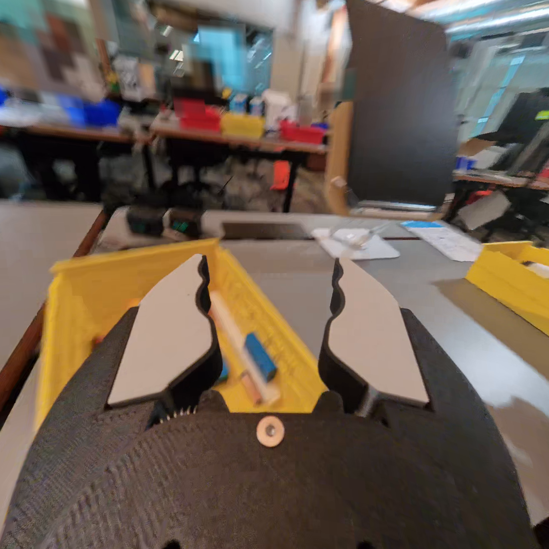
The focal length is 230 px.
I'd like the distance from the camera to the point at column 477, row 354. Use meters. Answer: 0.42 m
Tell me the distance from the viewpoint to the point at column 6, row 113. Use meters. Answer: 1.26 m
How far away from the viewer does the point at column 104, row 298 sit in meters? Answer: 0.33 m
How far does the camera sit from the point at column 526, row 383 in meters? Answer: 0.39 m
